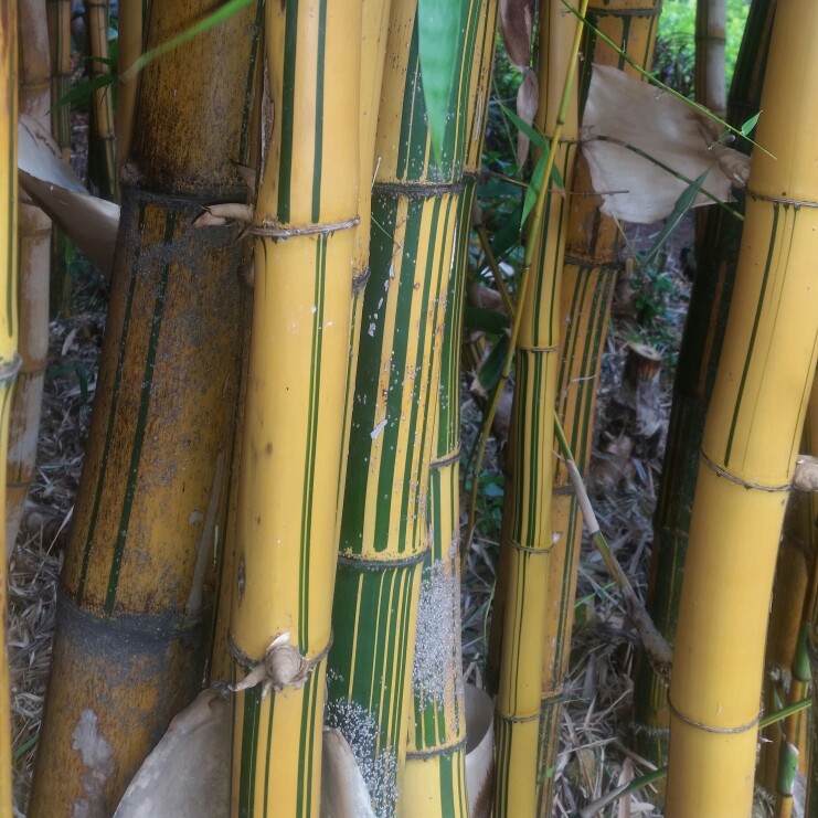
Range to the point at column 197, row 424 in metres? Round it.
1.3m
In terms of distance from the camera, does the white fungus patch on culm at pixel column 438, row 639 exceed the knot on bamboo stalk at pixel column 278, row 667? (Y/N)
Y
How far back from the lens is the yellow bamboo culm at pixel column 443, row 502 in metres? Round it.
1.4m
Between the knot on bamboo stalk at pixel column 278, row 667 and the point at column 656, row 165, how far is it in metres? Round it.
0.6m
